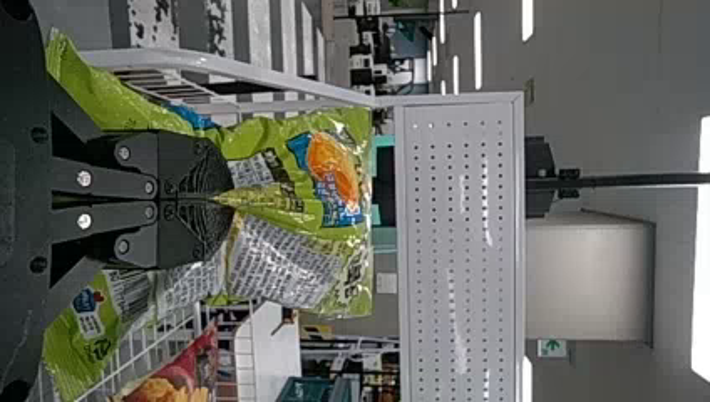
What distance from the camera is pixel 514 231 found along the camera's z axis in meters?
0.563
